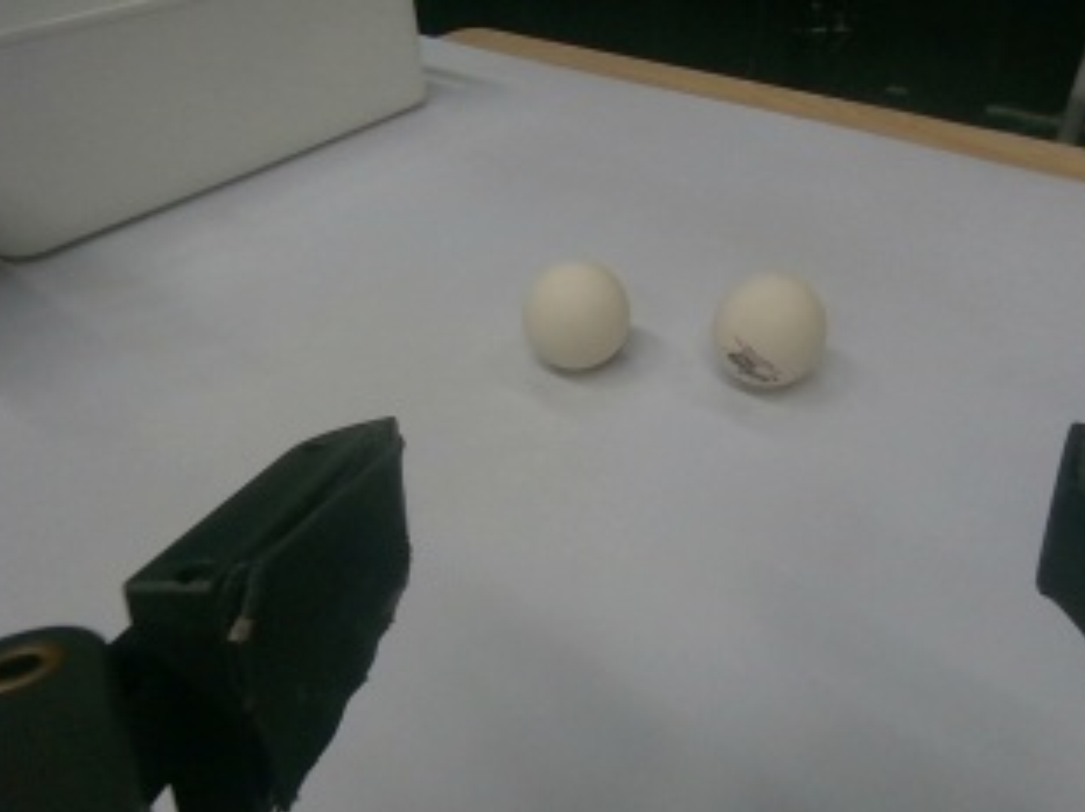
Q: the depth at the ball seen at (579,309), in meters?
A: The depth is 0.263 meters.
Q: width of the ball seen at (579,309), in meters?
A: Around 0.036 meters, I'd say.
